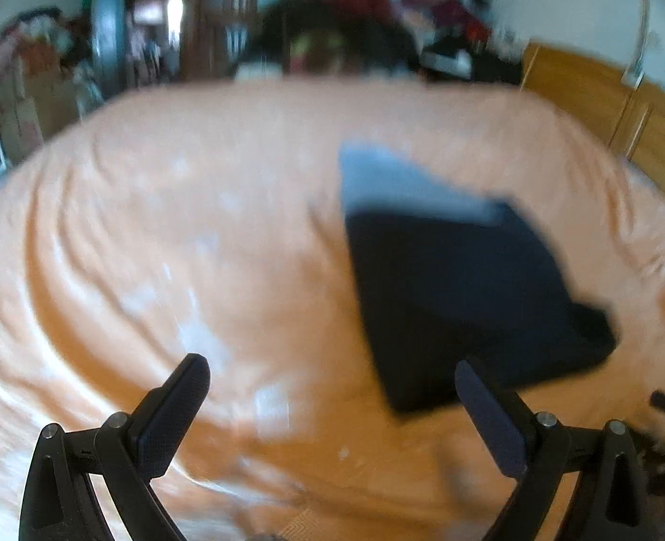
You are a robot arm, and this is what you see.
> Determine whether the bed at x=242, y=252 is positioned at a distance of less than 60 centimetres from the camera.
yes
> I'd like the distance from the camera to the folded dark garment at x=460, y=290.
28.4 centimetres
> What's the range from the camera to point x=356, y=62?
127.1 centimetres
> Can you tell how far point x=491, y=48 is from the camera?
102.4 centimetres
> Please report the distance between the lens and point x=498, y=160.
61.1 centimetres
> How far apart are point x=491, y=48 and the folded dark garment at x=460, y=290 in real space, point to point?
154.8 centimetres
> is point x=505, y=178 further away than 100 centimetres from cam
no
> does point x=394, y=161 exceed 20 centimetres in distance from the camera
yes
